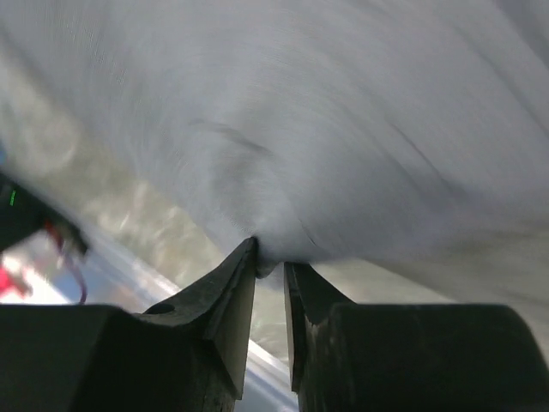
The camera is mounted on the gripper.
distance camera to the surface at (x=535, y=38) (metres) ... 0.074
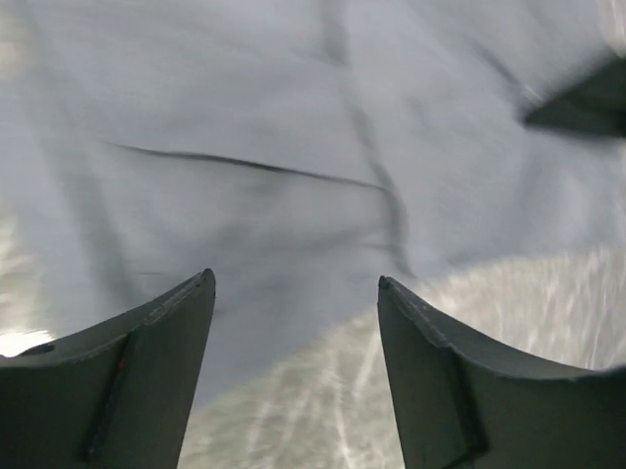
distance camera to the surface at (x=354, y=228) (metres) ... 0.326
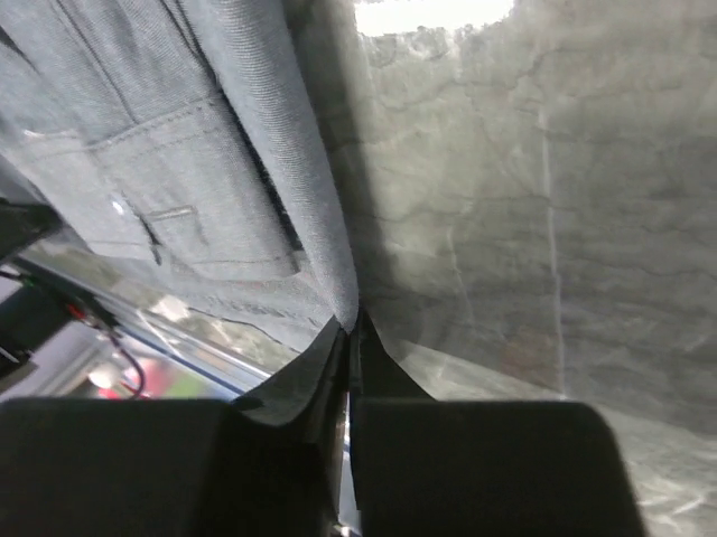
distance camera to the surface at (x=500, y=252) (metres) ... 0.093
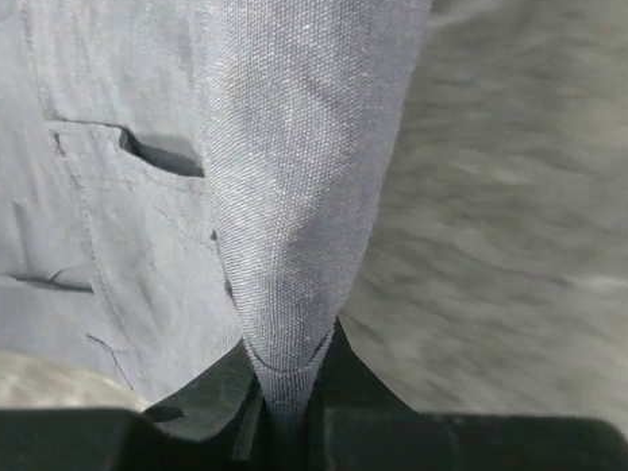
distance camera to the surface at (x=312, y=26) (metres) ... 0.077
